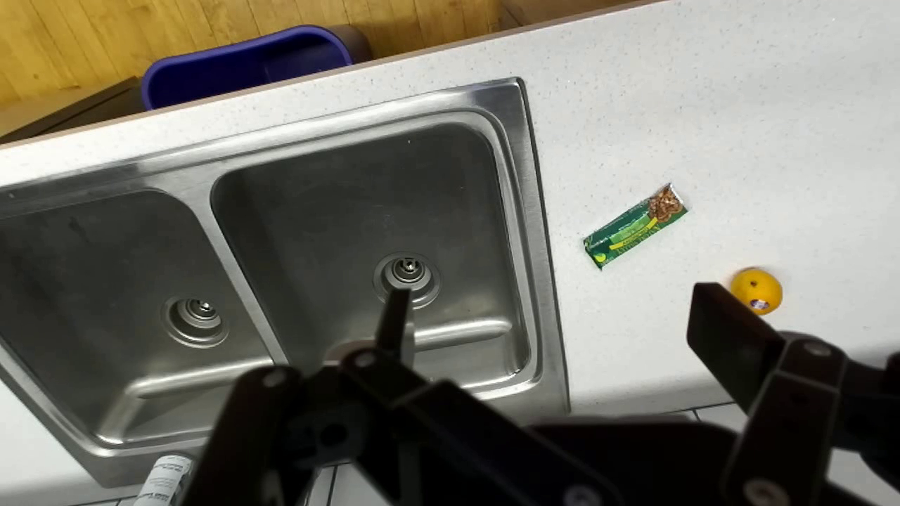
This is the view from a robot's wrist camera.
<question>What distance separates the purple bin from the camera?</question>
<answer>Approx. 91.4 centimetres.</answer>
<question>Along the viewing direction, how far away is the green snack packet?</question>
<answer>Approx. 65.8 centimetres.</answer>
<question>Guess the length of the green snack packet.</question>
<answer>Approx. 13.0 centimetres.</answer>
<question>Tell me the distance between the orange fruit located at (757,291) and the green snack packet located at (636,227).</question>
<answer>Approx. 19.5 centimetres.</answer>
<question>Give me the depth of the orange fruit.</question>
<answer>Approx. 68.8 centimetres.</answer>
